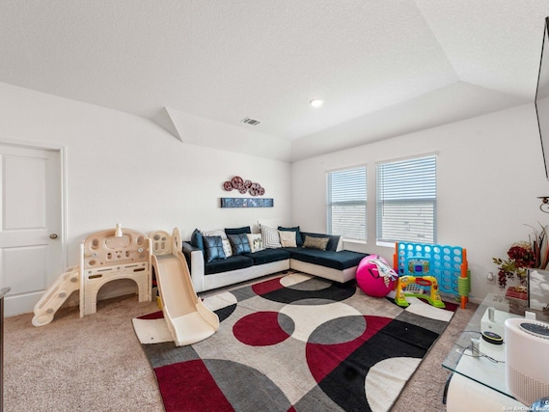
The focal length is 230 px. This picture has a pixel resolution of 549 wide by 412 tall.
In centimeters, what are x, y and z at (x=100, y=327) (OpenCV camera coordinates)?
(-185, 130, 243)

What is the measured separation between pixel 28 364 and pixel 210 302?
64.7 inches

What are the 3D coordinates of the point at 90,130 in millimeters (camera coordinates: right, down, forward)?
(-2516, -1028, 3119)

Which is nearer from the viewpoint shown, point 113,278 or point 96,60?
point 96,60

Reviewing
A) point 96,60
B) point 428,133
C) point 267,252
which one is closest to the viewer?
point 96,60

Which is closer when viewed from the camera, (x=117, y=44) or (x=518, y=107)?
(x=117, y=44)

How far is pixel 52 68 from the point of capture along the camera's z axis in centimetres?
236

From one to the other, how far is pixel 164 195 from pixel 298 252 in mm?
2523

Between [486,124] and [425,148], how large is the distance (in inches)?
27.4

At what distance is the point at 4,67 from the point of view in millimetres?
2325

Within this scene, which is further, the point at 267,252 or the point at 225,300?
the point at 267,252

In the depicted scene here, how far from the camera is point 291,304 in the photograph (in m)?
2.91

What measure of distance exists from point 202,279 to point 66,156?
93.8 inches

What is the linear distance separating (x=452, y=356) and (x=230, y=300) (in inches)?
96.2

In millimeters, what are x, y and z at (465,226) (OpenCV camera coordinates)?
(2595, 276, 3029)

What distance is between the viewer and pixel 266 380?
1655 mm

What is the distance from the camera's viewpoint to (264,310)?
9.10ft

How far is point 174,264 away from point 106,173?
64.4 inches

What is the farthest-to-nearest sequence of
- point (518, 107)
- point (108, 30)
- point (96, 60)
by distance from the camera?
point (518, 107), point (96, 60), point (108, 30)

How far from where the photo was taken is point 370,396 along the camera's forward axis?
1.51 m

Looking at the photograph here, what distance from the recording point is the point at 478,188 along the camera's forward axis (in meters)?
2.91

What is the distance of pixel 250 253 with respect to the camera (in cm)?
411

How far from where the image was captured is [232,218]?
4542mm
